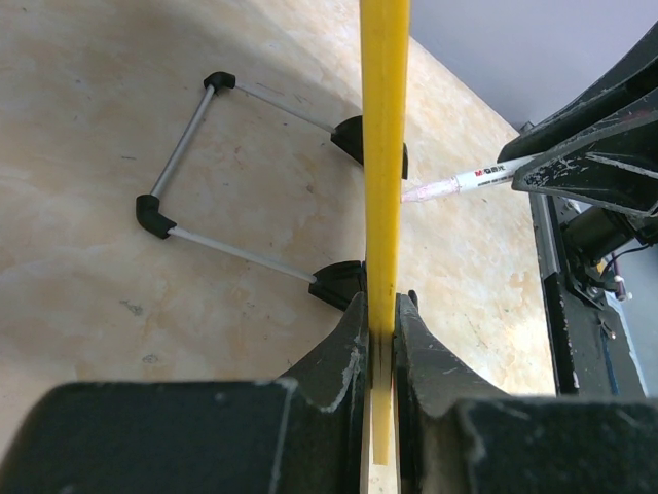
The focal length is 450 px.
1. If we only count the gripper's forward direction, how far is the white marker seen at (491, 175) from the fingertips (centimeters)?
Something like 8.6 cm.
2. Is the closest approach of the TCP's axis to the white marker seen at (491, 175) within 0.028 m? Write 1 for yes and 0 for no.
0
